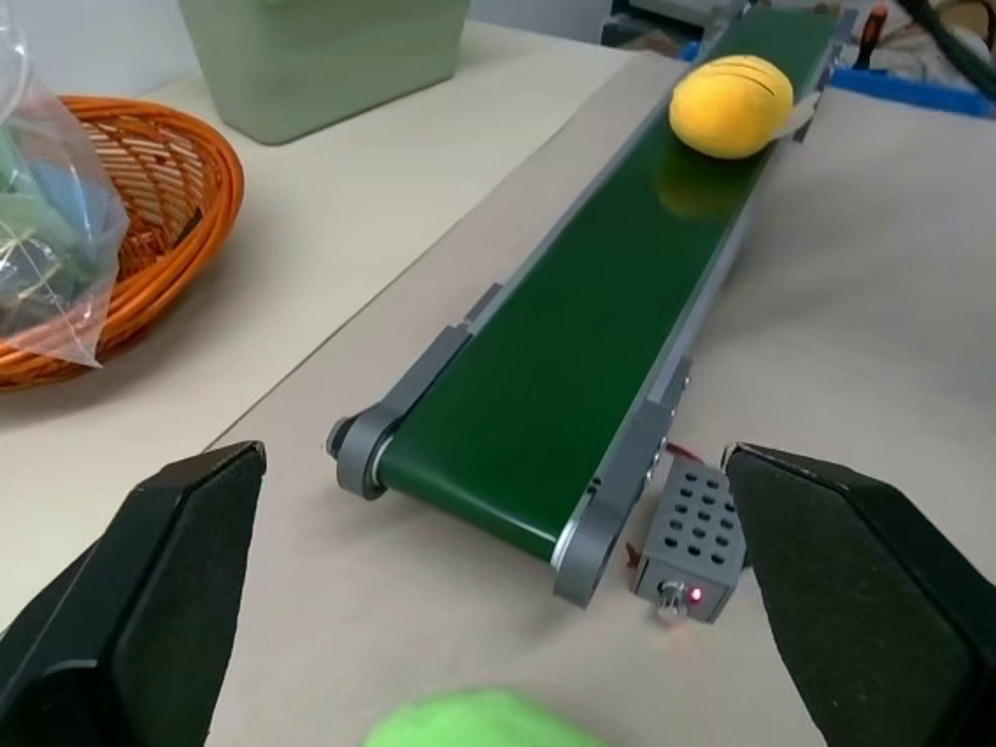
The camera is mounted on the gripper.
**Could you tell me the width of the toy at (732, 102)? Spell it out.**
Seven centimetres

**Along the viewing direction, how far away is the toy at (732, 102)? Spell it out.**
Forty-two centimetres

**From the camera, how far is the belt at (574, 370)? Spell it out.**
Thirty centimetres

